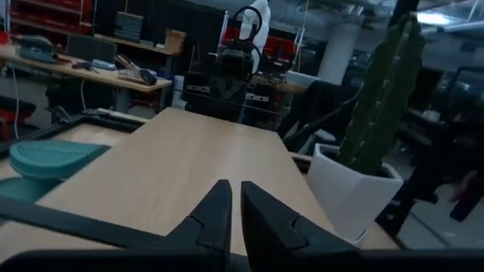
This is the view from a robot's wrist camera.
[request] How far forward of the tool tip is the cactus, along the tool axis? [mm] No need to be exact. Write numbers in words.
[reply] Three hundred thirteen millimetres.
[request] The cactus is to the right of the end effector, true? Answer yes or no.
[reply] Yes.
